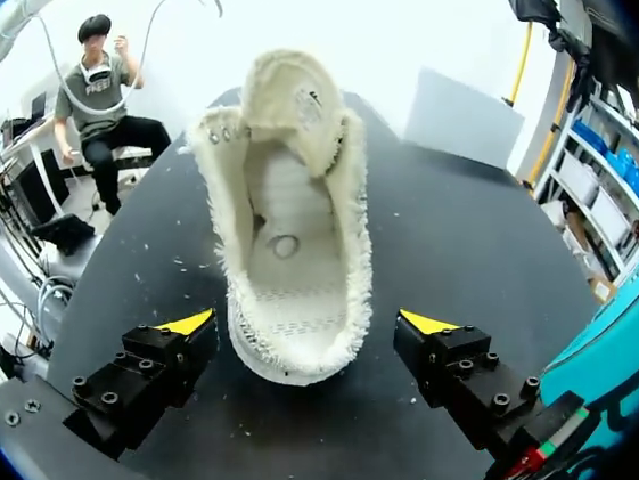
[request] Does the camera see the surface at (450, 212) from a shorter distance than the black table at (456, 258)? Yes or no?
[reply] No
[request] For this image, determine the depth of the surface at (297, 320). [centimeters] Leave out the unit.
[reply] 13.1
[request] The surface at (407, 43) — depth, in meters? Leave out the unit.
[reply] 1.053
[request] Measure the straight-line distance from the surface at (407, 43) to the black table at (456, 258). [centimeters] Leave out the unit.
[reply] 154.9
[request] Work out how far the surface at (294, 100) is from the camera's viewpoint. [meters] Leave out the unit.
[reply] 0.140
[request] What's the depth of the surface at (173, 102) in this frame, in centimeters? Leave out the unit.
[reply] 122.5
